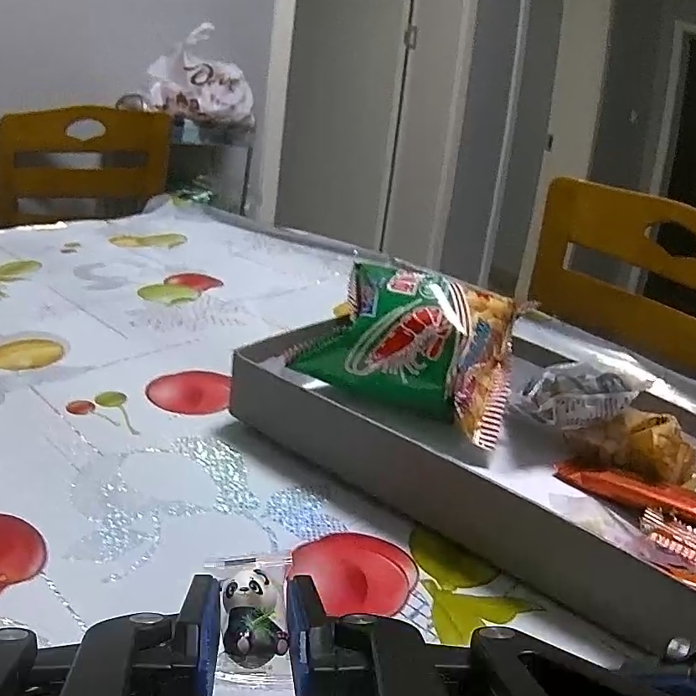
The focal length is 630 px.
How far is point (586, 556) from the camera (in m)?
0.22
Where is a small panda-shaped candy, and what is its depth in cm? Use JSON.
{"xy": [254, 621], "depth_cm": 13.3}
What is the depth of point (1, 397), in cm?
35.8
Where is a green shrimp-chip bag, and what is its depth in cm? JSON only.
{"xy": [409, 343], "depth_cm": 33.4}
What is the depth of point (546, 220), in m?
0.83
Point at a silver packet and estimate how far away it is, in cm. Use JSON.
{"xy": [579, 389], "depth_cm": 31.9}
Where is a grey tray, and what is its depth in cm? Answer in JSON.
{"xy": [409, 471], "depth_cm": 27.6}
